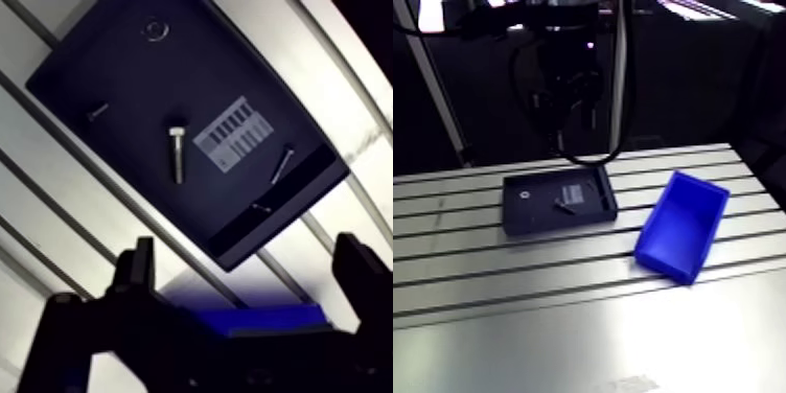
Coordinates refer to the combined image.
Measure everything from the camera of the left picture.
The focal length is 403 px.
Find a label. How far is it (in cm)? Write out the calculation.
Location: (233, 134)
Edges: (208, 158), (258, 112)
Size in the image = √((258 - 208)² + (158 - 112)²) = 68 px
Real size ≈ 5.1 cm
Depth = focal length × real size / size in the image = 403 × 5.1 / 68 = 30.2 cm
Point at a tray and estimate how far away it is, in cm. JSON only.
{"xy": [122, 64], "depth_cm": 27.3}
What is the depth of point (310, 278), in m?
0.350
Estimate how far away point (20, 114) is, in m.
0.295
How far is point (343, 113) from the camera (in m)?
0.288
